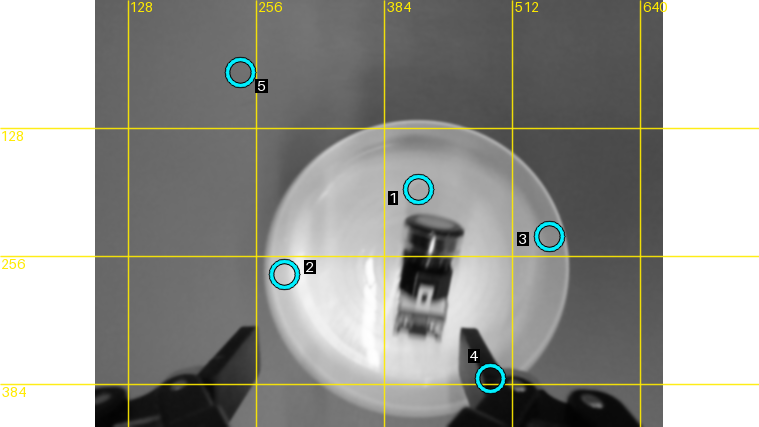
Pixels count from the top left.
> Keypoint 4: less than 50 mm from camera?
No.
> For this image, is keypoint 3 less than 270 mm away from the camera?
Yes.
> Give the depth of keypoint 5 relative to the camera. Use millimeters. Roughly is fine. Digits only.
226
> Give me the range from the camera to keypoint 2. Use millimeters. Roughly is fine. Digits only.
225
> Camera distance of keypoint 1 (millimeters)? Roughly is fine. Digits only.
220
